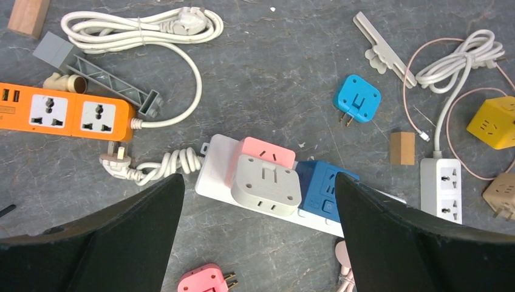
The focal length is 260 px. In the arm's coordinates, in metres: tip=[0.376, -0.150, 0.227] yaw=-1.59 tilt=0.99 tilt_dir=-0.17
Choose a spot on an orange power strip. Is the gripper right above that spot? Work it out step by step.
Orange power strip: pixel (66, 112)
Spot straight below the gripper: (236, 176)
Gap right in the image ≈ -0.178 m
Gap up in the image ≈ 0.070 m
Image right, in the arm's axes = (cos(yaw), sin(yaw)) = (cos(-1.59), sin(-1.59)) = (-0.019, -1.000)
Image up, in the arm's axes = (-sin(yaw), cos(yaw)) = (1.000, -0.019)
Move = gap right × image right + gap up × image up = -0.178 × (-0.019, -1.000) + 0.070 × (1.000, -0.019) = (0.073, 0.177) m
Target = tip + move = (0.376, -0.150) + (0.073, 0.177) = (0.449, 0.027) m
Distance to move = √(0.073² + 0.177²) = 0.191 m
Lined up (within 0.02 m)? 0.191 ≥ 0.02, so no
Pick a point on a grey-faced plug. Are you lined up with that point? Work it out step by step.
Grey-faced plug: pixel (266, 184)
Spot straight below the gripper: (236, 176)
Gap right in the image ≈ 0.028 m
Gap up in the image ≈ -0.007 m
Image right, in the arm's axes = (cos(yaw), sin(yaw)) = (cos(-1.59), sin(-1.59)) = (-0.019, -1.000)
Image up, in the arm's axes = (-sin(yaw), cos(yaw)) = (1.000, -0.019)
Move = gap right × image right + gap up × image up = 0.028 × (-0.019, -1.000) + (-0.007) × (1.000, -0.019) = (-0.008, -0.028) m
Target = tip + move = (0.376, -0.150) + (-0.008, -0.028) = (0.368, -0.178) m
Distance to move = √((-0.008)² + (-0.028)²) = 0.029 m
Lined up (within 0.02 m)? 0.029 ≥ 0.02, so no
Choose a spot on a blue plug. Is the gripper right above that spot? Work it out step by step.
Blue plug: pixel (319, 188)
Spot straight below the gripper: (236, 176)
Gap right in the image ≈ 0.097 m
Gap up in the image ≈ -0.015 m
Image right, in the arm's axes = (cos(yaw), sin(yaw)) = (cos(-1.59), sin(-1.59)) = (-0.019, -1.000)
Image up, in the arm's axes = (-sin(yaw), cos(yaw)) = (1.000, -0.019)
Move = gap right × image right + gap up × image up = 0.097 × (-0.019, -1.000) + (-0.015) × (1.000, -0.019) = (-0.017, -0.097) m
Target = tip + move = (0.376, -0.150) + (-0.017, -0.097) = (0.359, -0.247) m
Distance to move = √((-0.017)² + (-0.097)²) = 0.098 m
Lined up (within 0.02 m)? 0.098 ≥ 0.02, so no
